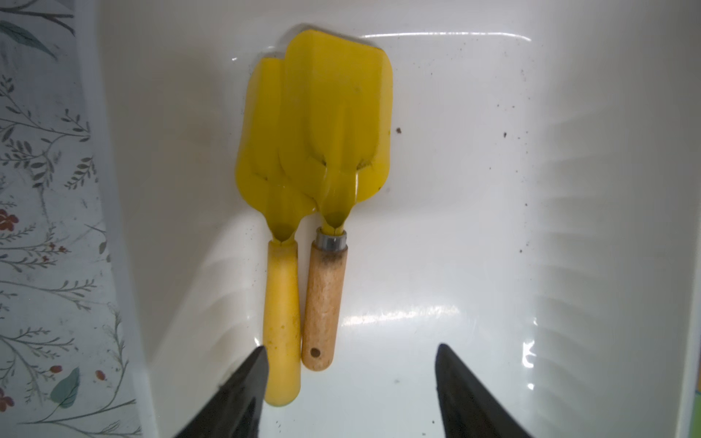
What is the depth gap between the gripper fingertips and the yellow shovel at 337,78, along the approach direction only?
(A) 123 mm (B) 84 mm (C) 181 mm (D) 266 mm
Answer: B
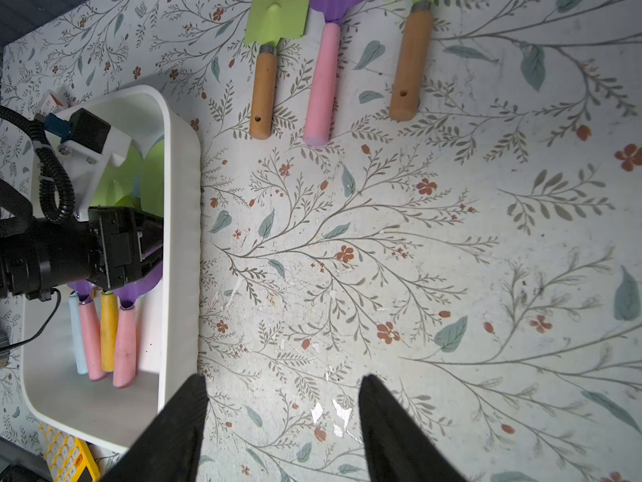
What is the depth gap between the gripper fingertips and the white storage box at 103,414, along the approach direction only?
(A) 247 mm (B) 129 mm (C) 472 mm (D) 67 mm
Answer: B
